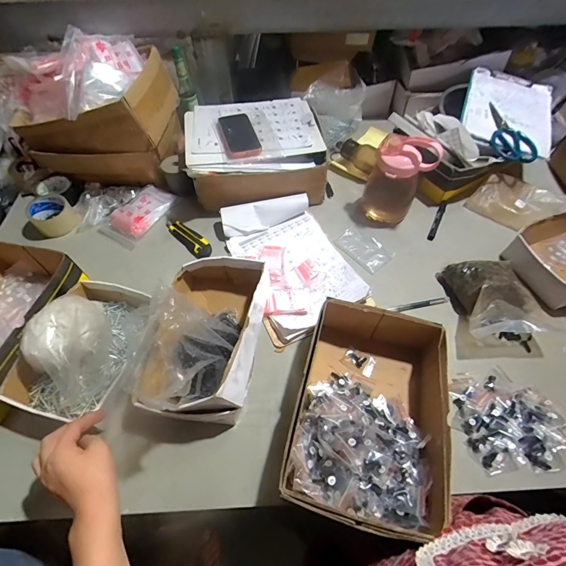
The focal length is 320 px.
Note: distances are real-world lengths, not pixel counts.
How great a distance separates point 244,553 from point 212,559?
24.0 cm

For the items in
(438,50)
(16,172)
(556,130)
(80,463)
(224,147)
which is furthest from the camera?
(438,50)

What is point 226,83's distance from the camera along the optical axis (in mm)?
949

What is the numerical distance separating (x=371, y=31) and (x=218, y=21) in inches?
19.40

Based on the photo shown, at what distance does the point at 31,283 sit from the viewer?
2.251 feet

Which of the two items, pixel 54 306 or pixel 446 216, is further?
pixel 446 216

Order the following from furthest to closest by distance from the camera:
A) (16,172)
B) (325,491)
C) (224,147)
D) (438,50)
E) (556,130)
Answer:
(438,50) > (556,130) > (16,172) > (224,147) > (325,491)

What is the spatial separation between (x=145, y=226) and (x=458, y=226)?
77.2cm

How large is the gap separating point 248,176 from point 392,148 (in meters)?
0.323

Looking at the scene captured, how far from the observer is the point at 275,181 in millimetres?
761

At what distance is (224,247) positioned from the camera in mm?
759

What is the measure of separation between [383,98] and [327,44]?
0.265 m

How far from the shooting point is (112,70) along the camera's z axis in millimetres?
711

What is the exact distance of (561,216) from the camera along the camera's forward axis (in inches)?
28.69

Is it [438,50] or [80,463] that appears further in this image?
[438,50]

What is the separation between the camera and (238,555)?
1.243 meters

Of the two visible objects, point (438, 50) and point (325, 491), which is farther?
point (438, 50)

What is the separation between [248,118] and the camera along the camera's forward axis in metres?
0.819

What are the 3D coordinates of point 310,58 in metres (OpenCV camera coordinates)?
(0.087, -0.717, 1.033)

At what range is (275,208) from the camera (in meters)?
0.781

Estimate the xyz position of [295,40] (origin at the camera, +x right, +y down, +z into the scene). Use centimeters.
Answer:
(3.8, -75.0, 100.2)

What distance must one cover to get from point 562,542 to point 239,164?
0.733 meters

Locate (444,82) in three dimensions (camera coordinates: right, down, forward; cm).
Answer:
(54.4, -67.9, 109.3)
